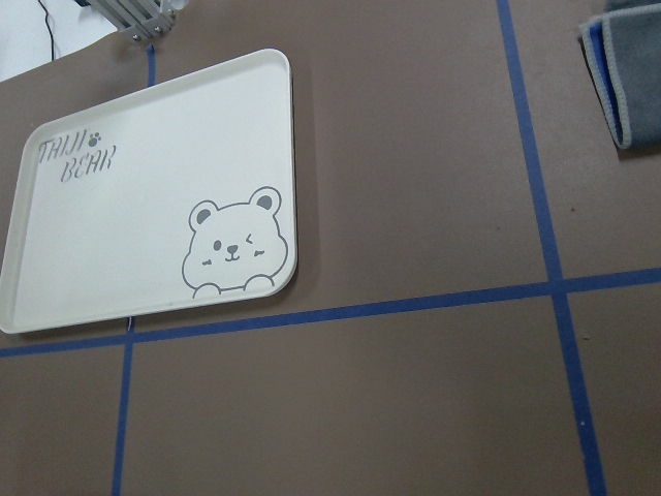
Tell me the distance from the camera to the surface at 467,476. Answer in inches. No need to be exact.
=> 13
Checking: how far is the surface at 97,187 from my camera right now? Answer in inches. No need to be exact.
=> 22
What distance separates the surface at 54,296 from the camera? Answer in inches. No need to be exact.
=> 21
